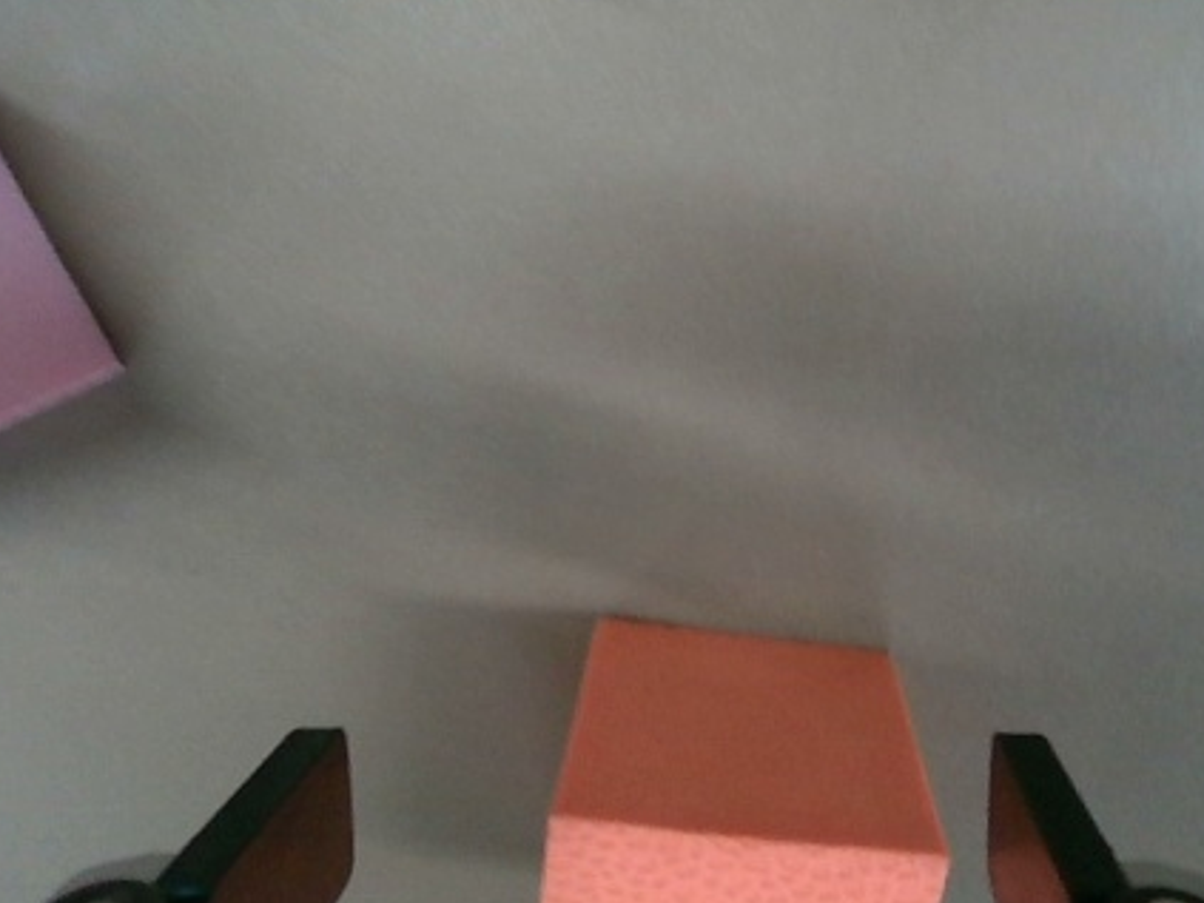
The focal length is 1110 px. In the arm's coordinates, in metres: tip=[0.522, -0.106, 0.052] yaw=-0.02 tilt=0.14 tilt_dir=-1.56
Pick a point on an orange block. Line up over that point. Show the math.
Orange block: at (738, 821)
Spot straight below the gripper: (673, 743)
Offset right in the picture ≈ 0.010 m
Offset up in the picture ≈ -0.006 m
Picture right, in the arm's axes = (cos(yaw), sin(yaw)) = (cos(-0.02), sin(-0.02)) = (1.000, -0.020)
Picture up, in the arm's axes = (-sin(yaw), cos(yaw)) = (0.020, 1.000)
Move = offset right * picture right + offset up * picture up = 0.010 * (1.000, -0.020) + (-0.006) * (0.020, 1.000) = (0.010, -0.006) m
Goal = tip + move = (0.522, -0.106) + (0.010, -0.006) = (0.532, -0.112) m
Distance to move = sqrt(0.010^2 + (-0.006)^2) = 0.012 m
Lined up to begin with (within 0.02 m)? 0.012 < 0.02, so yes
